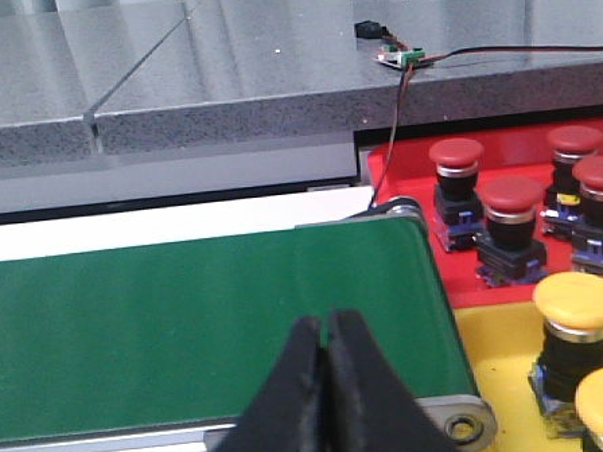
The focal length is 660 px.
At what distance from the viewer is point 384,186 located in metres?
0.520

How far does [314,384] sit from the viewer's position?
91 millimetres

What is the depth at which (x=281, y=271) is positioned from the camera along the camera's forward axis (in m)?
0.359

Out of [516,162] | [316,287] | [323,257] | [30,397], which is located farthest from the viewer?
[516,162]

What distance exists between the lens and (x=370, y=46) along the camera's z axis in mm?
668

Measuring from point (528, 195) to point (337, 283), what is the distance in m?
0.128

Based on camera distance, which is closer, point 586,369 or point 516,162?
point 586,369

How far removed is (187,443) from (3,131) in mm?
395

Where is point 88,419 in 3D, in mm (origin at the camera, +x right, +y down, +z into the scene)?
(-87, 79, 282)

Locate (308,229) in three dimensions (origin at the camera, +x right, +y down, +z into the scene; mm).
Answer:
(4, 2, 395)

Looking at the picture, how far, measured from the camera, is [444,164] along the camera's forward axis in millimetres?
448

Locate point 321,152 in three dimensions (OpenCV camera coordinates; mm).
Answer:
(17, -66, 590)

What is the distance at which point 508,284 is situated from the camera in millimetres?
402

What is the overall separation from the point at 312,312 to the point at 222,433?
3.03 inches

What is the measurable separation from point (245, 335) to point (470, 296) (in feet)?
0.459

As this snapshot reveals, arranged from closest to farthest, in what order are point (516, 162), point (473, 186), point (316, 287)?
1. point (316, 287)
2. point (473, 186)
3. point (516, 162)

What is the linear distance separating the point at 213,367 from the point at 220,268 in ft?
0.265

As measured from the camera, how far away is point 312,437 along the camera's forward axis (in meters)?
0.081

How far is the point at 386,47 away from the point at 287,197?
0.165 meters

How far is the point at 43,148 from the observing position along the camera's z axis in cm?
57.5

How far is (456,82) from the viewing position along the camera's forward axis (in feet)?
1.775

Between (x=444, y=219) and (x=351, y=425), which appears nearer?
(x=351, y=425)

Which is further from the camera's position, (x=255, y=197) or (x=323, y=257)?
(x=255, y=197)
